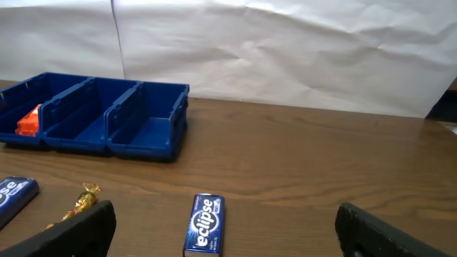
### Determine if the end effector, advanced 57 centimeters along its pointing direction, would still be short of the blue three-compartment tray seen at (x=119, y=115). Reply YES or NO.
NO

### Compute the lateral displacement of the blue three-compartment tray from the center of the fingertips. Answer in centimetres.
left 17.8 centimeters

